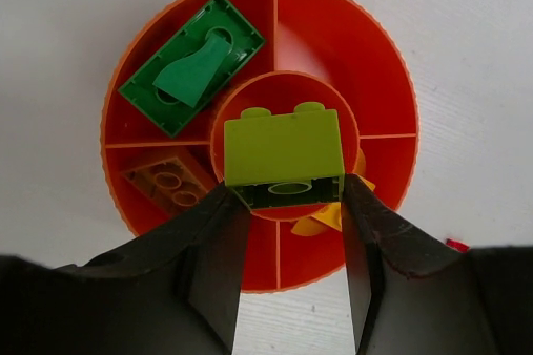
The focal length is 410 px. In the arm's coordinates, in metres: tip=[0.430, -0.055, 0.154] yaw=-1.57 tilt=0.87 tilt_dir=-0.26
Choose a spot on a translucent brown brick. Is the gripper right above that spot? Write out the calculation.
Translucent brown brick: at (171, 184)
Spot straight below the gripper: (293, 182)
Offset right in the image ≈ -0.044 m
Offset up in the image ≈ -0.008 m
Image right, in the arm's axes = (cos(yaw), sin(yaw)) = (cos(-1.57), sin(-1.57)) = (0.001, -1.000)
Image up, in the arm's axes = (-sin(yaw), cos(yaw)) = (1.000, 0.001)
Move = offset right × image right + offset up × image up = -0.044 × (0.001, -1.000) + (-0.008) × (1.000, 0.001) = (-0.008, 0.044) m
Target = tip + move = (0.430, -0.055) + (-0.008, 0.044) = (0.422, -0.011) m
Length of the move = √((-0.008)² + 0.044²) = 0.045 m
Lined up (within 0.02 m)? 0.045 ≥ 0.02, so no
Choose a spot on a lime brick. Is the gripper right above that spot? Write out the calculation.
Lime brick: at (284, 147)
Spot straight below the gripper: (293, 182)
Offset right in the image ≈ -0.008 m
Offset up in the image ≈ 0.014 m
Image right, in the arm's axes = (cos(yaw), sin(yaw)) = (cos(-1.57), sin(-1.57)) = (0.001, -1.000)
Image up, in the arm's axes = (-sin(yaw), cos(yaw)) = (1.000, 0.001)
Move = offset right × image right + offset up × image up = -0.008 × (0.001, -1.000) + 0.014 × (1.000, 0.001) = (0.014, 0.008) m
Target = tip + move = (0.430, -0.055) + (0.014, 0.008) = (0.444, -0.047) m
Length of the move = √(0.014² + 0.008²) = 0.016 m
Lined up (within 0.02 m)? 0.016 < 0.02, so yes
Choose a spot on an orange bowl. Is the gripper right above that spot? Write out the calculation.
Orange bowl: at (383, 68)
Spot straight below the gripper: (293, 182)
Offset right in the image ≈ 0.062 m
Offset up in the image ≈ 0.047 m
Image right, in the arm's axes = (cos(yaw), sin(yaw)) = (cos(-1.57), sin(-1.57)) = (0.001, -1.000)
Image up, in the arm's axes = (-sin(yaw), cos(yaw)) = (1.000, 0.001)
Move = offset right × image right + offset up × image up = 0.062 × (0.001, -1.000) + 0.047 × (1.000, 0.001) = (0.047, -0.062) m
Target = tip + move = (0.430, -0.055) + (0.047, -0.062) = (0.477, -0.117) m
Length of the move = √(0.047² + (-0.062)²) = 0.078 m
Lined up (within 0.02 m)? 0.078 ≥ 0.02, so no
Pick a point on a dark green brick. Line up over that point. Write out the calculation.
Dark green brick: at (242, 37)
Spot straight below the gripper: (293, 182)
Offset right in the image ≈ -0.011 m
Offset up in the image ≈ 0.060 m
Image right, in the arm's axes = (cos(yaw), sin(yaw)) = (cos(-1.57), sin(-1.57)) = (0.001, -1.000)
Image up, in the arm's axes = (-sin(yaw), cos(yaw)) = (1.000, 0.001)
Move = offset right × image right + offset up × image up = -0.011 × (0.001, -1.000) + 0.060 × (1.000, 0.001) = (0.060, 0.011) m
Target = tip + move = (0.430, -0.055) + (0.060, 0.011) = (0.490, -0.044) m
Length of the move = √(0.060² + 0.011²) = 0.061 m
Lined up to begin with (within 0.02 m)? 0.061 ≥ 0.02, so no
